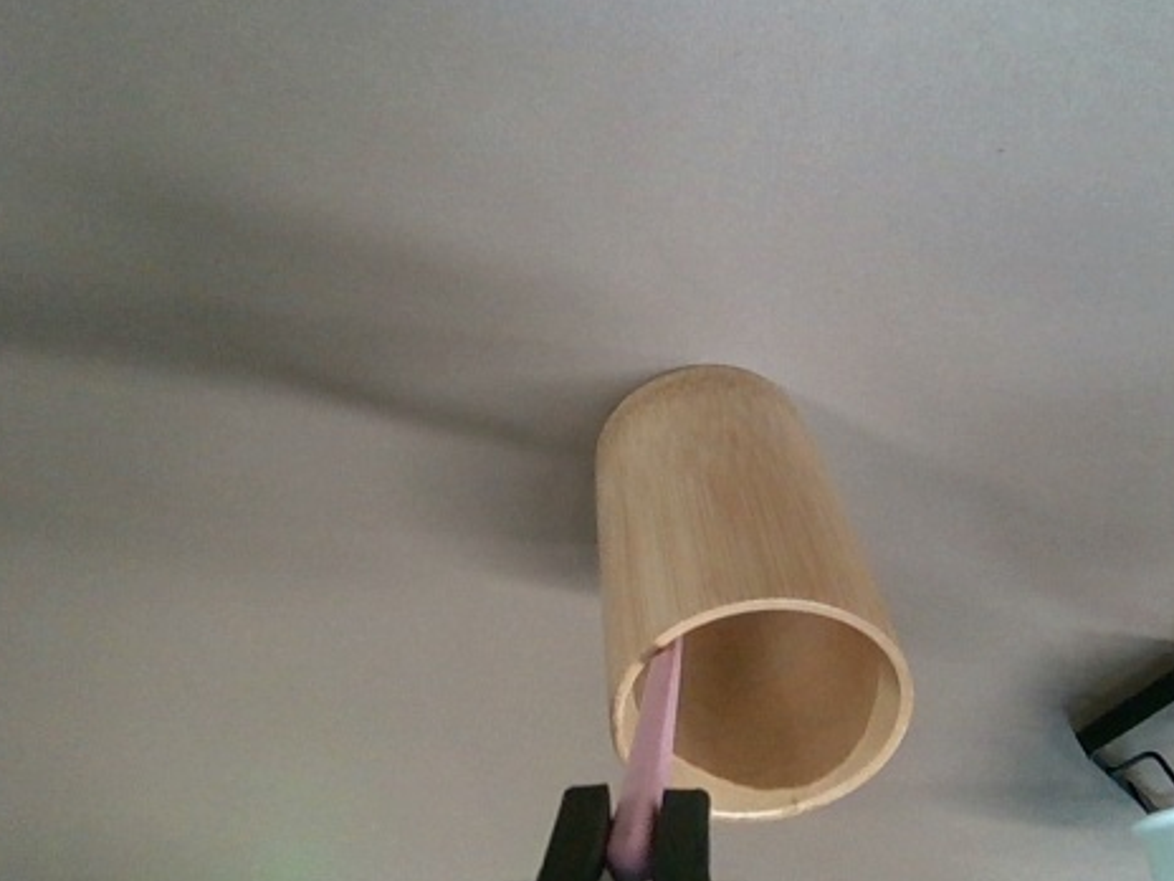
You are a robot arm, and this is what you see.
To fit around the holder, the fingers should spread 72 millimeters.
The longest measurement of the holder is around 142 millimeters.
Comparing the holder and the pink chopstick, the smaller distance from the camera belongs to the pink chopstick.
